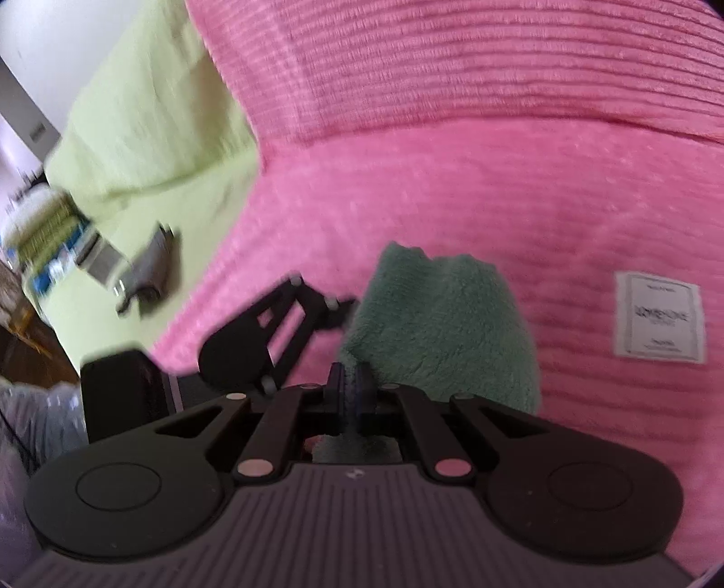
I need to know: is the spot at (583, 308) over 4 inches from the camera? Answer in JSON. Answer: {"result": true}
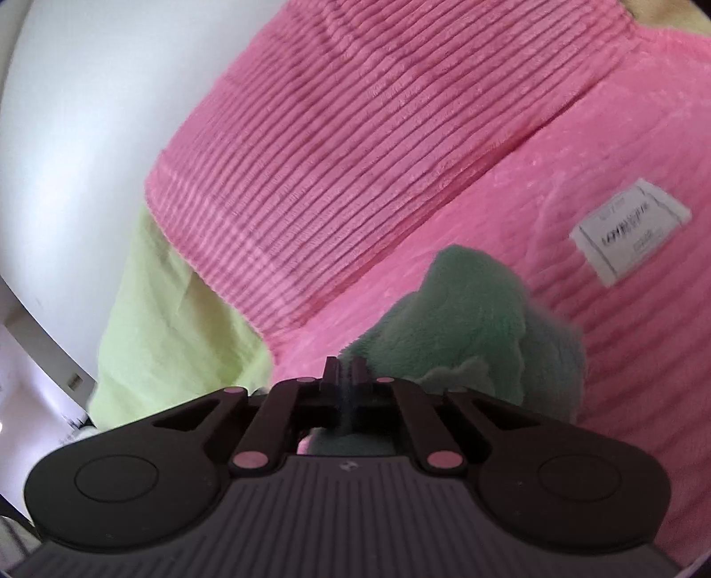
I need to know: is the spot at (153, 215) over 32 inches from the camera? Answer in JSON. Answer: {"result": false}
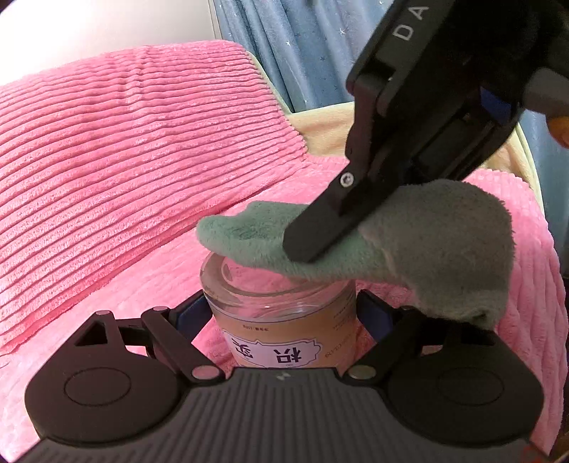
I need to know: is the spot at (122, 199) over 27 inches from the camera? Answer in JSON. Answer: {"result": false}
